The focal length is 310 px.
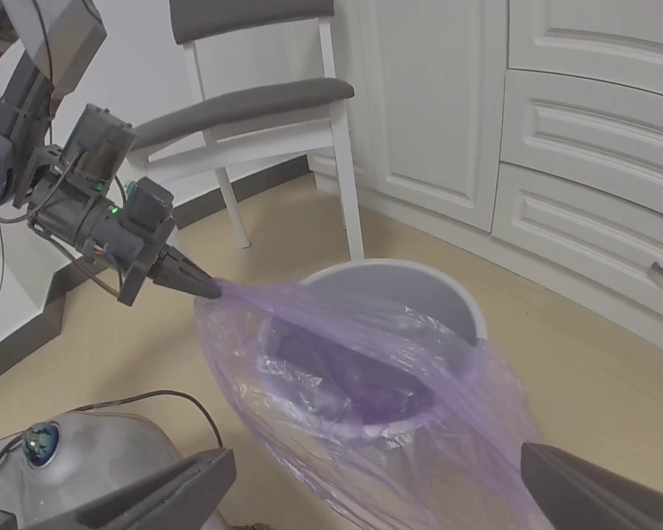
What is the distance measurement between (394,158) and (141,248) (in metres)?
0.714

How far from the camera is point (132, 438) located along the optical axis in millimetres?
231

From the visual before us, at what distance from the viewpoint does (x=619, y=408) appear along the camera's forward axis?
347 mm

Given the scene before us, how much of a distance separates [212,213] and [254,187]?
0.694 ft

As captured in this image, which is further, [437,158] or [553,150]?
[437,158]

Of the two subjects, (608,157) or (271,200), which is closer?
(608,157)

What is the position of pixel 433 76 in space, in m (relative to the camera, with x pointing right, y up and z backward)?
(0.211, 0.417, -0.606)

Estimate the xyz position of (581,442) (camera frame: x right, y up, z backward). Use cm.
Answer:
(37.1, -26.2, -33.0)

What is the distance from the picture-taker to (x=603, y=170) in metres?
0.400

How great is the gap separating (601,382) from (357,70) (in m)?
0.919

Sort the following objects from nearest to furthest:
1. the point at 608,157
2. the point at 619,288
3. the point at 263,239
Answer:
the point at 608,157 → the point at 619,288 → the point at 263,239

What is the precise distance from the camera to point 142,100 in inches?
36.77

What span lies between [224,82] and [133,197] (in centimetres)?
97.4

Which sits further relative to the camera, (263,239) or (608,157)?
(263,239)

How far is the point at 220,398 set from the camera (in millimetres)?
537

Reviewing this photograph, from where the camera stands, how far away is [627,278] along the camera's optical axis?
1.394 ft

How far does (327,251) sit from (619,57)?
77.4cm

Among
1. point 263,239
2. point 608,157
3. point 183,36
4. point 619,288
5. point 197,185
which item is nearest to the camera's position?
point 608,157

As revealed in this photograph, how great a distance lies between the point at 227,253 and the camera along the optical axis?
980 millimetres

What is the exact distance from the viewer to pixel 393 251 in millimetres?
829

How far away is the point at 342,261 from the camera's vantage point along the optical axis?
82.9 cm

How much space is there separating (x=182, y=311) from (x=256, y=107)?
566mm

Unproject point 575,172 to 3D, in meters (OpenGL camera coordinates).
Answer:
(0.425, 0.176, -0.445)
